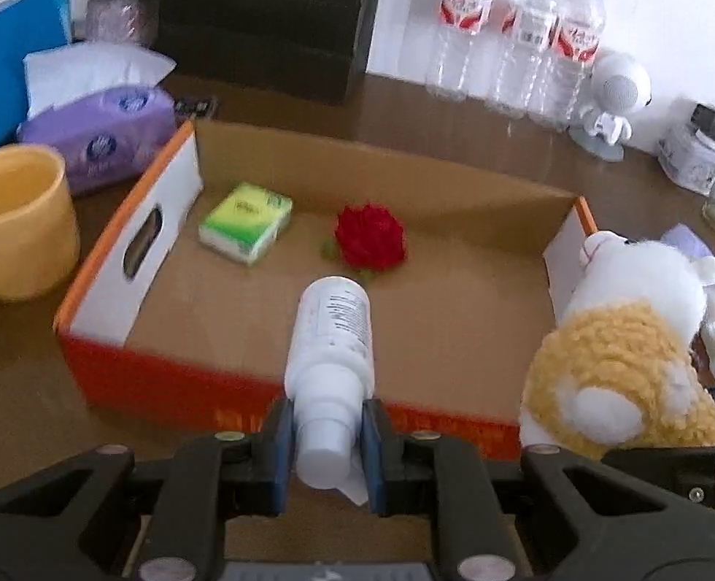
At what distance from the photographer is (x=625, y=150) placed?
68.2cm

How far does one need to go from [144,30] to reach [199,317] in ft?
1.66

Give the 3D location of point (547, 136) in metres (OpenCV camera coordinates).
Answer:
(0.248, -0.198, 0.661)

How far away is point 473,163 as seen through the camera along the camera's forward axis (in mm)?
576

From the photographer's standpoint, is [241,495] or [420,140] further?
[420,140]

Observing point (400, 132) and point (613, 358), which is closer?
point (613, 358)

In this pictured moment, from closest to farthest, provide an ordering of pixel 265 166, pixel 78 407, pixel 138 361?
pixel 138 361
pixel 78 407
pixel 265 166

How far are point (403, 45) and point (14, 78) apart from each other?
48.9cm

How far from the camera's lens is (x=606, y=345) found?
16.3 cm

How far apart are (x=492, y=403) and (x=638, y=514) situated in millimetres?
292

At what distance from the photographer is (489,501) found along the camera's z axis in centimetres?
7.7

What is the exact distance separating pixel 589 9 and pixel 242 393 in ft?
1.97

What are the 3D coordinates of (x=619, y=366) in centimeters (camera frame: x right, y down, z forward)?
(8.1, 2.4, 15.5)

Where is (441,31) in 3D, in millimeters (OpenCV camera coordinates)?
(106, -317, 616)

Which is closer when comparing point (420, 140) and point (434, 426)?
point (434, 426)

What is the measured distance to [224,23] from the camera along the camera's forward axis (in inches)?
22.63

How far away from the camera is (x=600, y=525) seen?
2.63 inches

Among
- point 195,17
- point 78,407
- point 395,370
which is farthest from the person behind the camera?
point 195,17

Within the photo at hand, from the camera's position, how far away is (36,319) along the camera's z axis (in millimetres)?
338

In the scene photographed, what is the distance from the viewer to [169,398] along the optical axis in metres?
0.28

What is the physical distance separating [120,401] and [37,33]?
0.36 meters

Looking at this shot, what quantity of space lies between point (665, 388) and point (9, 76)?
512 millimetres

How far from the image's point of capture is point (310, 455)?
12.4cm
